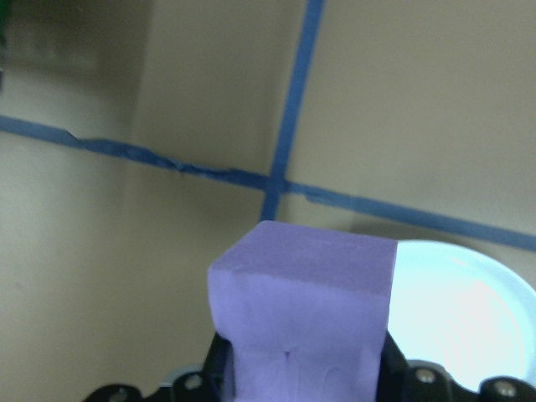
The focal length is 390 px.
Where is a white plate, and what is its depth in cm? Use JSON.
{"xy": [462, 314], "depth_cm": 25.0}
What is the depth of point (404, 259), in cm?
24.4
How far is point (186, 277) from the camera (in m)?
0.26
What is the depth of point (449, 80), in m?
0.23
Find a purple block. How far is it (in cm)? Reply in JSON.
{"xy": [300, 293], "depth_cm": 12.4}
